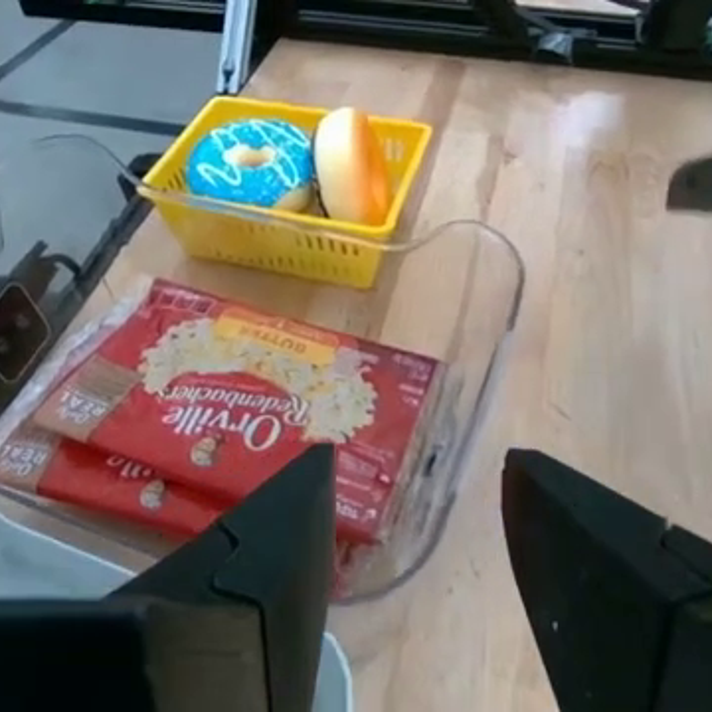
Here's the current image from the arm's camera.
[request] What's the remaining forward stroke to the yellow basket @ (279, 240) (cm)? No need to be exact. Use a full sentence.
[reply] Moving straight along its axis, the tool tip reaches the level of the yellow basket @ (279, 240) after 27 cm.
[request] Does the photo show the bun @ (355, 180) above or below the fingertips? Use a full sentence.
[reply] In the photo, the bun @ (355, 180) is above the fingertips.
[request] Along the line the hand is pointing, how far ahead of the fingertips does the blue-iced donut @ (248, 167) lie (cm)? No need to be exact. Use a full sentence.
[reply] Only counting the approach direction, the blue-iced donut @ (248, 167) is forward of the fingertip plane by 29 cm.
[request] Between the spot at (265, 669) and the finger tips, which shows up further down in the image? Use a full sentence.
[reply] In the image, the spot at (265, 669) appears further down.
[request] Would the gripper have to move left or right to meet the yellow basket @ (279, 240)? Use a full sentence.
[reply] From the hand's current position, the yellow basket @ (279, 240) is to the left.
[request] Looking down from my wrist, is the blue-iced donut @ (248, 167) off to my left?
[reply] Yes.
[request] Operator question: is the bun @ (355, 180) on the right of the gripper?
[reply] No.
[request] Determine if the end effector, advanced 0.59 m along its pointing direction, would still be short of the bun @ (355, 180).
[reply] No.
